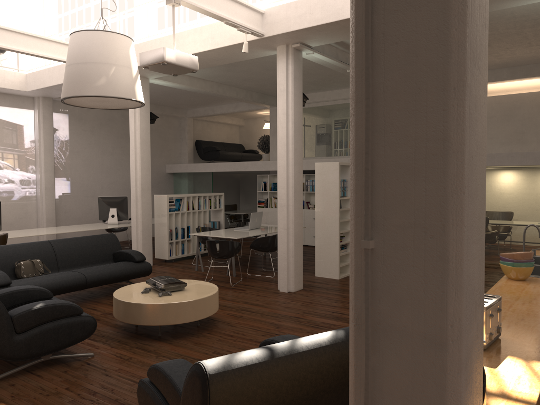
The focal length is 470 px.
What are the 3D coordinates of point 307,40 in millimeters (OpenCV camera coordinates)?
(733, -3143, 9092)

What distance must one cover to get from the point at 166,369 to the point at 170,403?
0.85 feet

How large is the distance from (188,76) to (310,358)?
11580 mm

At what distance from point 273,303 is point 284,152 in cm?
299

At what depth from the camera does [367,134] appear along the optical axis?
1647 millimetres

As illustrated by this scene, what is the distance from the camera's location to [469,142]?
1.56 m

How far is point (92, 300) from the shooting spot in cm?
899

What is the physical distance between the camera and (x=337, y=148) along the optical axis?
52.8ft

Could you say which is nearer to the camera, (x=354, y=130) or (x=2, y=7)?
(x=354, y=130)

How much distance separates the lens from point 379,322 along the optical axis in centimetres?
168

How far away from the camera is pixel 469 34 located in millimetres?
1534

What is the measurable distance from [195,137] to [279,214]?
40.2 feet

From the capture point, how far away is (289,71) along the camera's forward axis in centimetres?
937

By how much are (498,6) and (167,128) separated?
14.6 metres

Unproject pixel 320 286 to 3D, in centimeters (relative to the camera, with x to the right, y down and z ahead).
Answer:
(110, 181, 1008)

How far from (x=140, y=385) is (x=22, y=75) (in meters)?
12.8

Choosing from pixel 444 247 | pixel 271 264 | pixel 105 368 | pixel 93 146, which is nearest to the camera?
pixel 444 247

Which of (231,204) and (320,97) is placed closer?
(320,97)

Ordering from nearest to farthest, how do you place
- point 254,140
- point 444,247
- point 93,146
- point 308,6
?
point 444,247, point 308,6, point 93,146, point 254,140

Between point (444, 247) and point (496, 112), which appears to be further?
point (496, 112)

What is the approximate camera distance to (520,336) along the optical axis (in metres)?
3.34

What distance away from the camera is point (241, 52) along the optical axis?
9926 mm

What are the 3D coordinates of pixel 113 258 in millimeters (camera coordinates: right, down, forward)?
(-3414, 1215, 10212)
